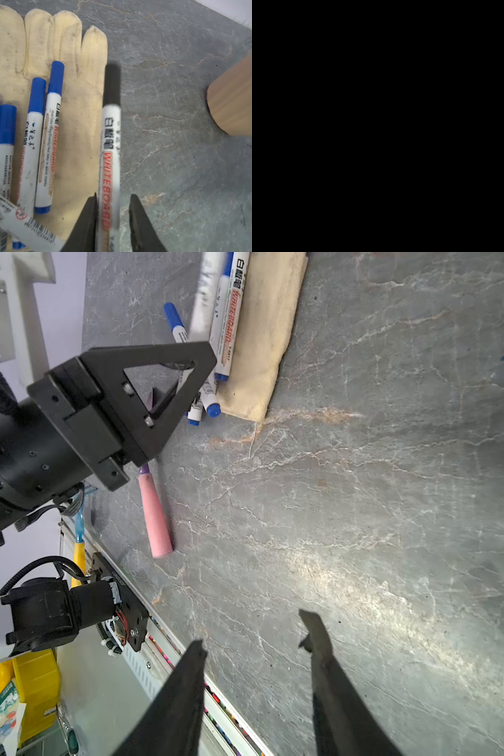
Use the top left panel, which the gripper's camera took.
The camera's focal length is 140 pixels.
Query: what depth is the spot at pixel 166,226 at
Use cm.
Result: 18.5 centimetres.
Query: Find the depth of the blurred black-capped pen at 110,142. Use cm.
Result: 8.1 centimetres.
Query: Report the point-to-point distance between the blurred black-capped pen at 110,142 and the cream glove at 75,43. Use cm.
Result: 15.1 centimetres.
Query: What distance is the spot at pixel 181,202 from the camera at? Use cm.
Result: 20.4 centimetres.
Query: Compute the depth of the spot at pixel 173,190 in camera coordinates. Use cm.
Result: 20.3 centimetres.
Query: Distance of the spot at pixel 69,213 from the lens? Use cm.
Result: 13.1 centimetres.
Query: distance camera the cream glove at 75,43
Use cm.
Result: 17.3 centimetres.
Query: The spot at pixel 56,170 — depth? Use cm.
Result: 13.6 centimetres.
